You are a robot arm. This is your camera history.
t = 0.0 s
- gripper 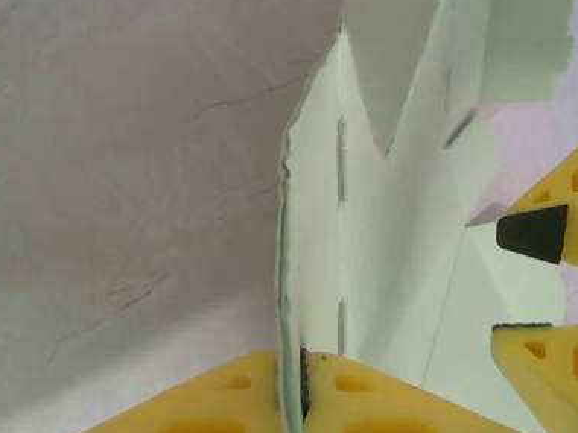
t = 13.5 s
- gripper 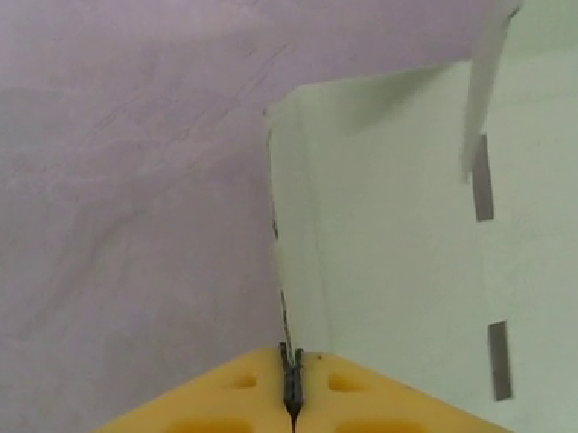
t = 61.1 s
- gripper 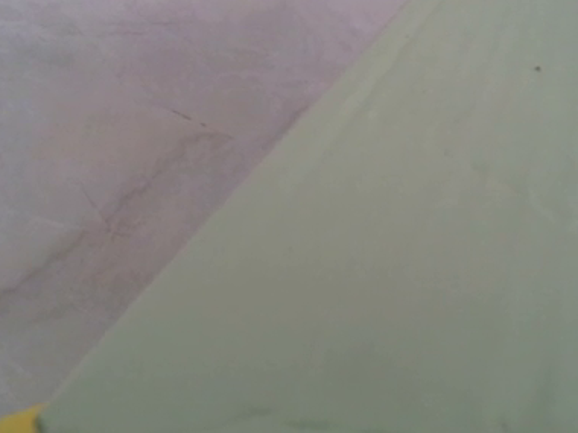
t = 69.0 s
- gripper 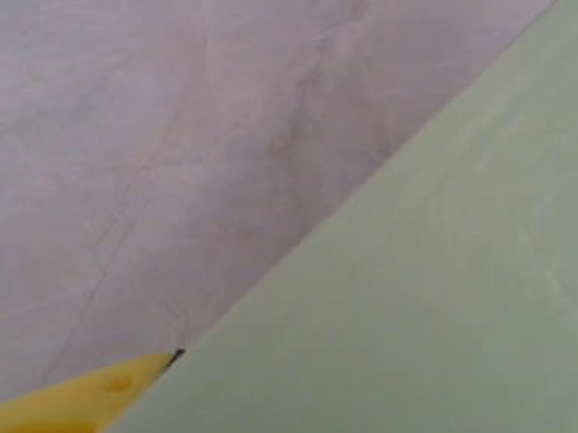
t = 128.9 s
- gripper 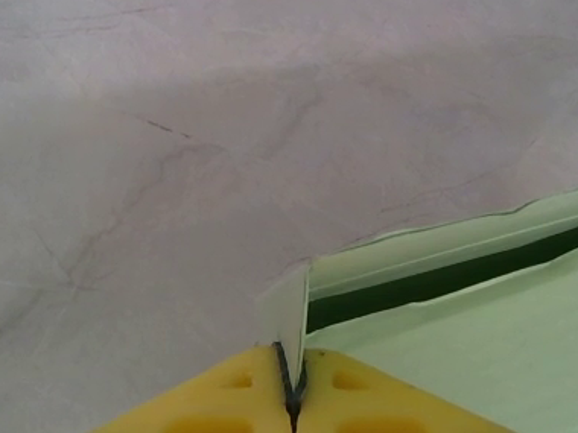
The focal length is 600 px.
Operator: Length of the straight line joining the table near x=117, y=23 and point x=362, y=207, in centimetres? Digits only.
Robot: 12.8
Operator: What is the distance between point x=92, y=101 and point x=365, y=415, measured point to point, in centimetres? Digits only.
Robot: 19.3
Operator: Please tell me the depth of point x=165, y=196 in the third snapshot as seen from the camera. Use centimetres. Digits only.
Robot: 25.9
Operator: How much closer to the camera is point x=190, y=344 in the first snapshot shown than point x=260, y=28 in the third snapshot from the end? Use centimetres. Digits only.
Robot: 14.7
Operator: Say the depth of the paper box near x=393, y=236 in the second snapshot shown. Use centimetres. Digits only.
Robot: 13.3
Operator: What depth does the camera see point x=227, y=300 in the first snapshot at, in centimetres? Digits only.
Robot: 18.9
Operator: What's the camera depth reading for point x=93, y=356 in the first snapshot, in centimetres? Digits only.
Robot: 15.9
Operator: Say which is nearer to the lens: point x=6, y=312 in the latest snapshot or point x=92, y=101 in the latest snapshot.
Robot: point x=6, y=312 in the latest snapshot
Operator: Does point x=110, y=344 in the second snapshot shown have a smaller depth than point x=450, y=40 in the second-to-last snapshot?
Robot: yep
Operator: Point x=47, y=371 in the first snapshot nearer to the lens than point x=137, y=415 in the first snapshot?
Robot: nope
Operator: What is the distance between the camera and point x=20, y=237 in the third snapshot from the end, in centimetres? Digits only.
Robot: 23.0
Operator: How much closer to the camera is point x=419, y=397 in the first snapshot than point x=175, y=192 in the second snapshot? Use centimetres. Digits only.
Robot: 7.8
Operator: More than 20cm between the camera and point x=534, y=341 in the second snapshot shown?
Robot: nope
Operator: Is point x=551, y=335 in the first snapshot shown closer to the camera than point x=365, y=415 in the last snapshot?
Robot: nope
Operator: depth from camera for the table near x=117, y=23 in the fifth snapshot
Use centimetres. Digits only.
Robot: 24.6
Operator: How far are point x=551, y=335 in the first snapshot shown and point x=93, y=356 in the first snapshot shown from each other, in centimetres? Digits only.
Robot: 11.7
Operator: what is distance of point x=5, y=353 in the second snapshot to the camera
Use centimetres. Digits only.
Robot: 13.9
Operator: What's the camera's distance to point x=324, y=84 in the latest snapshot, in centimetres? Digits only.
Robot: 25.7
